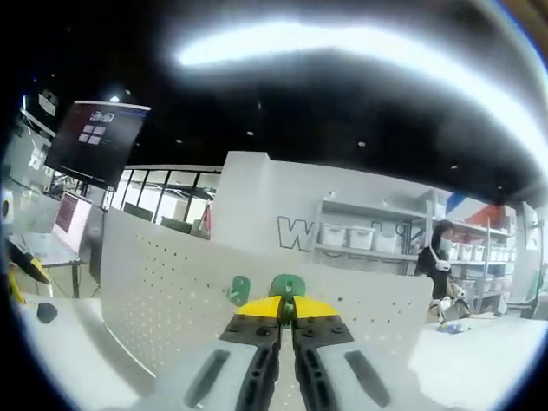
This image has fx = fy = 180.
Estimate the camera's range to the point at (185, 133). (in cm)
284.7 centimetres
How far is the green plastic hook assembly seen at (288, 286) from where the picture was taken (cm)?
12.5 centimetres
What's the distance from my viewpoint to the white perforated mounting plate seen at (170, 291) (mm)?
248 millimetres
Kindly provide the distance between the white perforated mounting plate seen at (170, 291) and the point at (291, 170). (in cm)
285.5 centimetres
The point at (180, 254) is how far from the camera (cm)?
26.0 centimetres
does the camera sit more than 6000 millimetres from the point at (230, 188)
no
